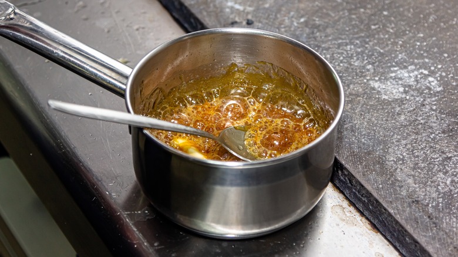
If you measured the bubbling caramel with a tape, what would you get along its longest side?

14.9 centimeters.

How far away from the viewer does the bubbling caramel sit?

62.4 centimeters.

